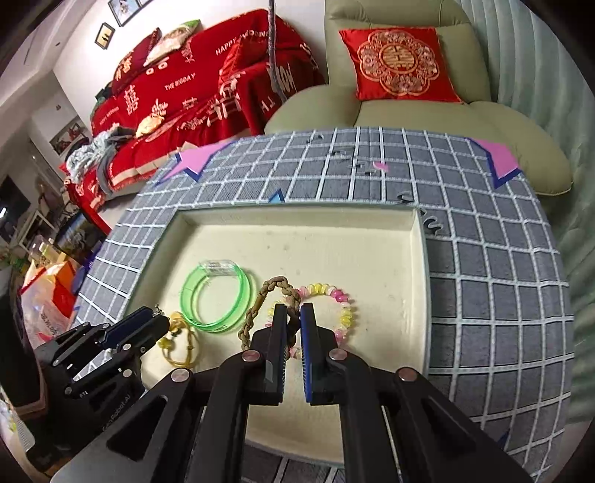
What is the distance between pixel (189, 323) and pixel (158, 346), measured point to point? Report lengths in cm.

Roughly 5.9 cm

Checking: how far is pixel (183, 188) from pixel (150, 381)? Report lengths in cm.

Roughly 32.9 cm

how far is it pixel (447, 102) to pixel (360, 72)
Report lengths in cm.

Roughly 33.7 cm

Seen from the camera, which is farther off, pixel (447, 102) or pixel (360, 72)?

Pixel (360, 72)

Tell me how far into the scene pixel (158, 346) sits, measured from the camera. Report lengths in cm.

Roughly 20.9 cm

In this image, which is closer: pixel (183, 188) or pixel (189, 323)?

Pixel (189, 323)

Camera-to-pixel (150, 381) range? Report lengths in cm.

Roughly 18.6 cm

